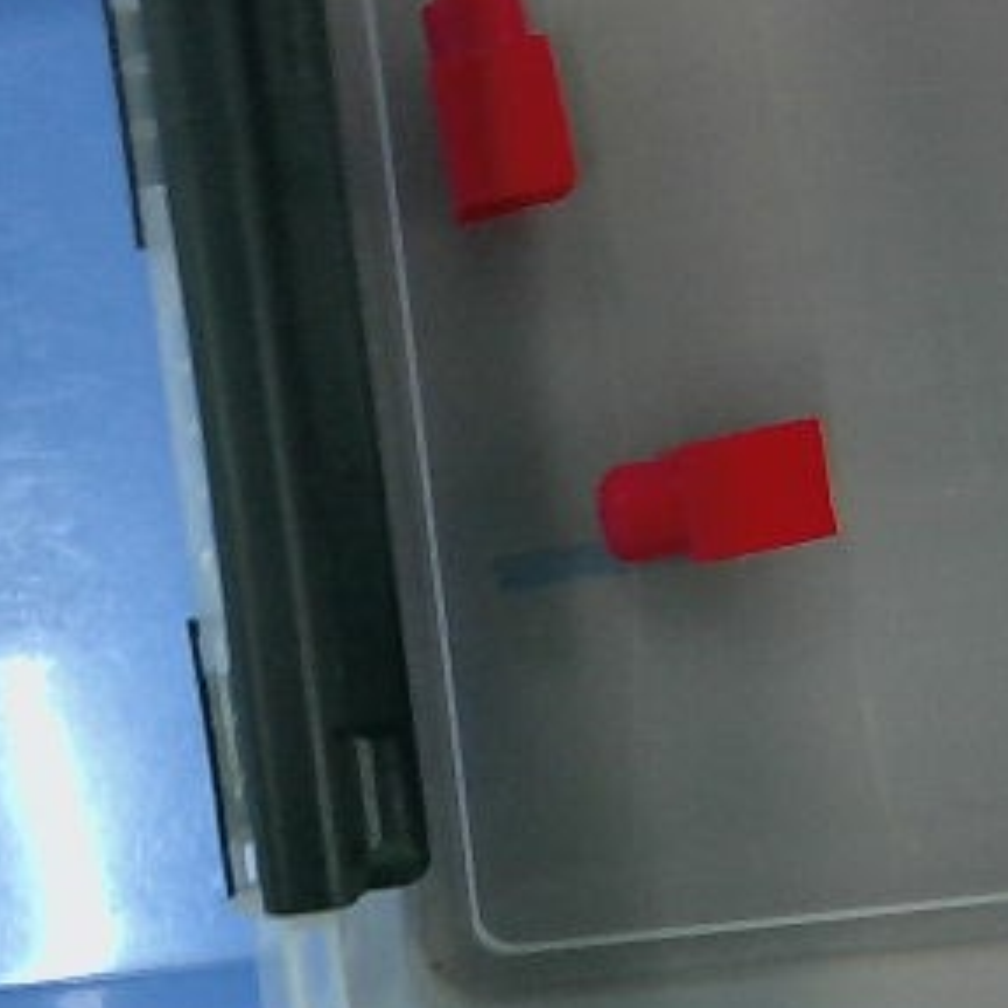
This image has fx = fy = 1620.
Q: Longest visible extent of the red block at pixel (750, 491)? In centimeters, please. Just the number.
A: 5.8
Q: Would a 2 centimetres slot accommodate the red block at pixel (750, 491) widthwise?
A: nope
